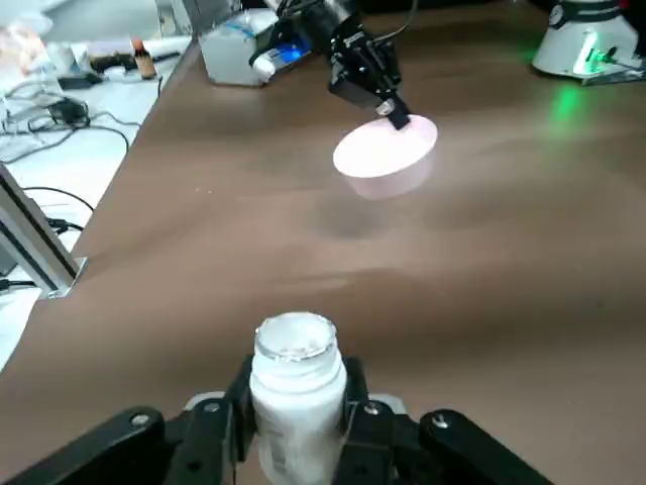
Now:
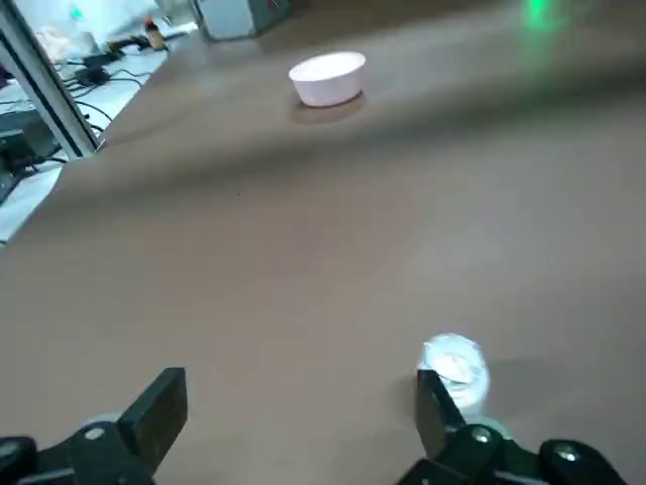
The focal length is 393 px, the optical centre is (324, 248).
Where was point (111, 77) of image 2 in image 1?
[92, 122]
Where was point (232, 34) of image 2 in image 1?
[234, 81]
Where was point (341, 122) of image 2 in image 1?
[370, 303]
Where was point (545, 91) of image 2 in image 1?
[603, 306]
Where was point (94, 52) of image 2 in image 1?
[72, 69]
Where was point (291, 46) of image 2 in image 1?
[303, 123]
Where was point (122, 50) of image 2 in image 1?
[105, 73]
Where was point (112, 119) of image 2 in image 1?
[93, 209]
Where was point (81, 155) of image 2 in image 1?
[54, 287]
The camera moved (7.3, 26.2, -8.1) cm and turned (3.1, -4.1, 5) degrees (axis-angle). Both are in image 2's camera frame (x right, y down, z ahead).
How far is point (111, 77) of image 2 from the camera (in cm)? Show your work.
Match in image 1: (92, 122)
Lens distortion: small
Without the rotation = (92, 122) rotated by (-3.1, 4.1, -5) degrees = (123, 168)
Disparity in y = 168 - 77 = 91 px
Pixels from centre = 168 - 248 = -80 px
Depth = (focal length · move down - pixels from centre · move ahead) / disparity = (393 · 26.2 - (-80) · (-8.1)) / 91 = (10296.6 - 648) / 91 = 9648.6 / 91 = 106.0 cm
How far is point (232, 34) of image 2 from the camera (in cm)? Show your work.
Match in image 1: (234, 81)
Lens distortion: small
Without the rotation = (234, 81) rotated by (-3.1, 4.1, -5) degrees = (252, 115)
Disparity in y = 115 - 34 = 81 px
Pixels from centre = 115 - 248 = -133 px
Depth = (focal length · move down - pixels from centre · move ahead) / disparity = (393 · 26.2 - (-133) · (-8.1)) / 81 = (10296.6 - 1077.3) / 81 = 9219.3 / 81 = 113.8 cm
